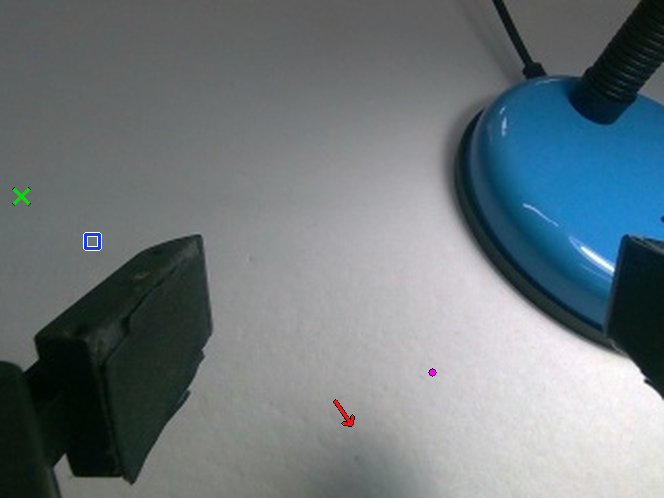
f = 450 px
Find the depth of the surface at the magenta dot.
approx. 13.7 cm
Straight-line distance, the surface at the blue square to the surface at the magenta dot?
approx. 11.3 cm
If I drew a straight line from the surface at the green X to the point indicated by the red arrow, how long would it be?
approx. 12.7 cm
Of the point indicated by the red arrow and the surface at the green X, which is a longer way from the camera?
the surface at the green X
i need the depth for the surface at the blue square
approx. 14.5 cm
